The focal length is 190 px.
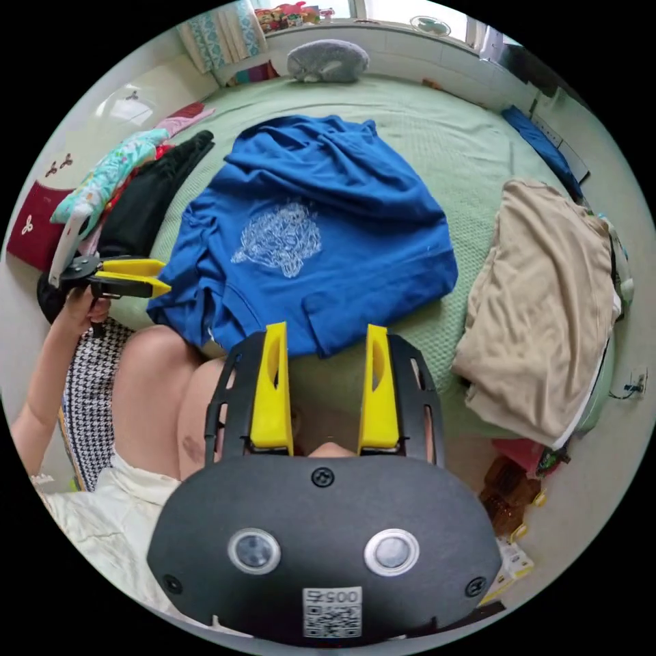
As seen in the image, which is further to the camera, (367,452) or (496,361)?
(496,361)

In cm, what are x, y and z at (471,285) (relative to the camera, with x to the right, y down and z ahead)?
(18.7, -5.9, 20.7)

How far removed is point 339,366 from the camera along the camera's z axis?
218mm

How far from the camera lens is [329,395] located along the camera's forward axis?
0.23 m

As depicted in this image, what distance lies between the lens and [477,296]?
0.19 m

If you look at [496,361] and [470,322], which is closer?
[496,361]

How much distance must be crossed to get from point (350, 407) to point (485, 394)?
0.528 ft

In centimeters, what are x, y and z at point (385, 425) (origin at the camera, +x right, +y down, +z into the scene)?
(2.1, 3.5, 6.5)

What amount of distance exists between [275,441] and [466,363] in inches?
6.95

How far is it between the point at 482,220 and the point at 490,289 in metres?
0.15

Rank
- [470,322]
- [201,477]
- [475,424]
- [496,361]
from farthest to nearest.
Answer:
[475,424] > [470,322] > [496,361] > [201,477]

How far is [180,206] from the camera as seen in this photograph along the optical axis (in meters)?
0.29

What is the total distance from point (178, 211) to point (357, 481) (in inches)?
20.22

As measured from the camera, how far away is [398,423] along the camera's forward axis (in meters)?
0.07

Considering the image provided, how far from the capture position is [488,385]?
13.8cm

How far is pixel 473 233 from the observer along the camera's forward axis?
213mm

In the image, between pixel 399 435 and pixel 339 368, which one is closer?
pixel 399 435

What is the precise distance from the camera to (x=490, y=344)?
145mm

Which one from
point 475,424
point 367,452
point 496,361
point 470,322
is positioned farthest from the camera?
point 475,424

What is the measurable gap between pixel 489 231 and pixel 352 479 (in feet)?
1.16

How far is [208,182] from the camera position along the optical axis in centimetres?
29.2

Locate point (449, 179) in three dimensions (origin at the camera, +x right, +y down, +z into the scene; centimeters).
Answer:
(20.9, -26.5, 23.1)

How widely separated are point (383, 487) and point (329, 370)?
0.588 feet
